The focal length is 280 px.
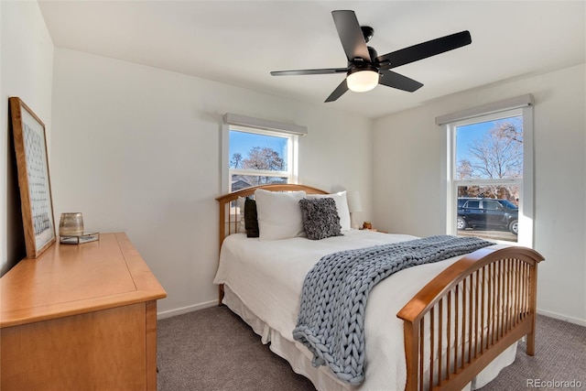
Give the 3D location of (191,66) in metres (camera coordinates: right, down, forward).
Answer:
(-0.92, -1.18, 2.57)

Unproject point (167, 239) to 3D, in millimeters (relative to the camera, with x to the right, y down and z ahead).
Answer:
(-1185, 414, 2650)

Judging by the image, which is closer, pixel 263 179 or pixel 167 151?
pixel 167 151

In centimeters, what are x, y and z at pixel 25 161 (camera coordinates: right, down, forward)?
(-127, -16, 133)

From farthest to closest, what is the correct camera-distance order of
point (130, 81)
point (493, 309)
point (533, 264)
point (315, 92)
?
point (315, 92)
point (130, 81)
point (533, 264)
point (493, 309)

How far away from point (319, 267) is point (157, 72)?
7.61 feet

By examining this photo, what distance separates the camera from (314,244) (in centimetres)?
237

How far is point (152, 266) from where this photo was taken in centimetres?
259

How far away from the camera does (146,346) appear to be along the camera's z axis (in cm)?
92

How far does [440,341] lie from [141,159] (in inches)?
102

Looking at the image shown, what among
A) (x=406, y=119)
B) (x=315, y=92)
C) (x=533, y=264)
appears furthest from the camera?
(x=406, y=119)

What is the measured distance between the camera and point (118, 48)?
2254 mm

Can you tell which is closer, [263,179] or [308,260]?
[308,260]

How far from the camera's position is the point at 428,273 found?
1422 millimetres

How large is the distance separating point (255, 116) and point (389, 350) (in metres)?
2.67

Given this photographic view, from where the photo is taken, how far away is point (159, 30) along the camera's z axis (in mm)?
2020

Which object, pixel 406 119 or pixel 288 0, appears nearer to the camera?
pixel 288 0

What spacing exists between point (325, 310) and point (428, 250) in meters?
0.83

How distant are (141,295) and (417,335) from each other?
1.03m

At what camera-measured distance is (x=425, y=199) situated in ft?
12.0

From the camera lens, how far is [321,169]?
3.73 meters

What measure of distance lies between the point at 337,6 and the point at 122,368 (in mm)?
2079

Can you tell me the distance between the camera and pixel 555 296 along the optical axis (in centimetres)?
264
